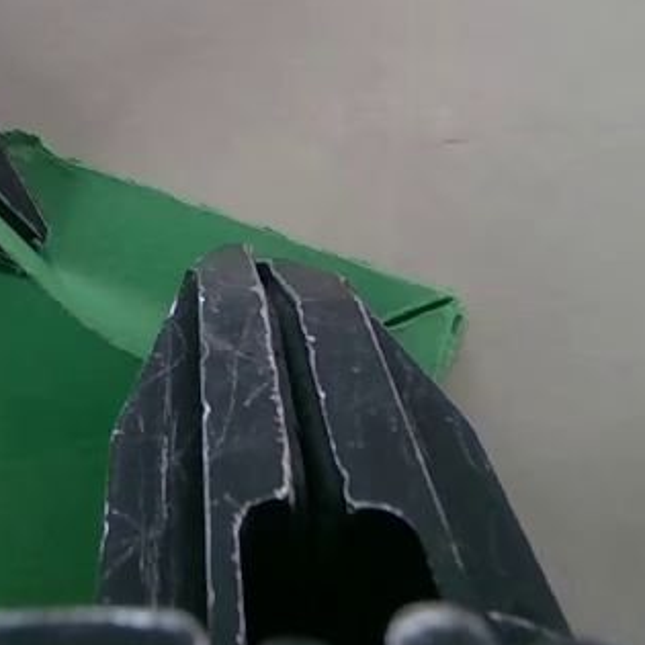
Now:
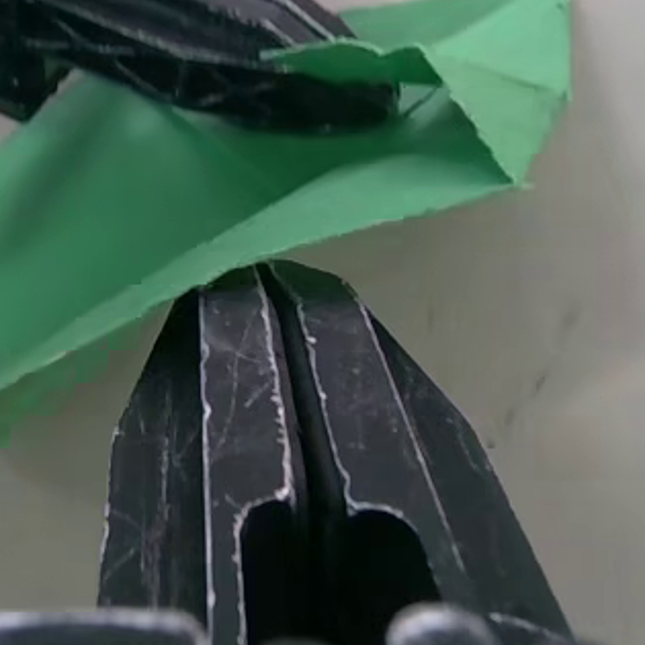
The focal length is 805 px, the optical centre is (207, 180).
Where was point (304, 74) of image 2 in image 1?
moved
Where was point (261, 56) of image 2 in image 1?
moved
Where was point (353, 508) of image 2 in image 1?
on the gripper
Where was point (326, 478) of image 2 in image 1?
on the gripper
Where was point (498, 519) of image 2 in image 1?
on the gripper
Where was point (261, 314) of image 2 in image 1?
on the gripper
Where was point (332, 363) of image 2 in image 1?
on the gripper
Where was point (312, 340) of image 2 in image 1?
on the gripper
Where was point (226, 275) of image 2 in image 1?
on the gripper
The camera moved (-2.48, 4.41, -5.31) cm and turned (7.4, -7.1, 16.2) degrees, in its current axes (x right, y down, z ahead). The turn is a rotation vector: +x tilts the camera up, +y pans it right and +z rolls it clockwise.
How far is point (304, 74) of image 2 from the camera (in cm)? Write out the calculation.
Same point in image 1: it moved, so can't triangulate
Depth by eye ≈ 14.1 cm
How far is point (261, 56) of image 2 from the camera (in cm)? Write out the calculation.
Same point in image 1: it moved, so can't triangulate
Depth by eye ≈ 14.3 cm
